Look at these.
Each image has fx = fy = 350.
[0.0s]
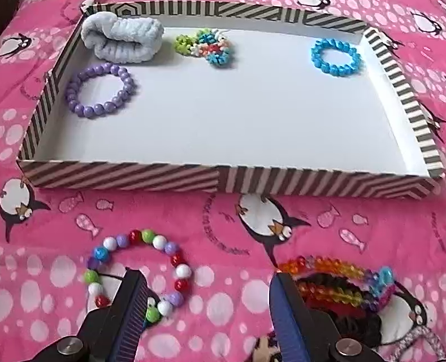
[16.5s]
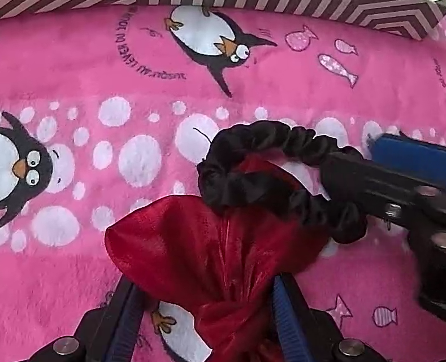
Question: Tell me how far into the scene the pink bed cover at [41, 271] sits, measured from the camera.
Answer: Approximately 114 millimetres.

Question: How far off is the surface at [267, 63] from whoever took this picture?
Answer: Approximately 162 millimetres.

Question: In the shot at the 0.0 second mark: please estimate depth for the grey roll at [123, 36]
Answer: Approximately 307 millimetres.

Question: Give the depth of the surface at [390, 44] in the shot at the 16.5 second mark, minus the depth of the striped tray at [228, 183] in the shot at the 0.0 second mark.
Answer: -54 millimetres.

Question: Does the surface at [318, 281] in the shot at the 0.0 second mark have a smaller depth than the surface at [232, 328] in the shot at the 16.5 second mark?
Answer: No.

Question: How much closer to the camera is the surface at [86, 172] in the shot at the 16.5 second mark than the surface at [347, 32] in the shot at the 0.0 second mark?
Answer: 246 millimetres.

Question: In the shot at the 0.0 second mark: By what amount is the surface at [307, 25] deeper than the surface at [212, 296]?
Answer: Approximately 156 millimetres.

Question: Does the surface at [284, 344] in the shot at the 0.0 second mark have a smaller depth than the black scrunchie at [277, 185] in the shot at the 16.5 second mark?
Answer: Yes.

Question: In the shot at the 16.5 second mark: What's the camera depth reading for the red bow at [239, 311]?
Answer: Approximately 106 millimetres.

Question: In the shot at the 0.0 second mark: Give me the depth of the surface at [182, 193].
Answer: Approximately 257 millimetres.

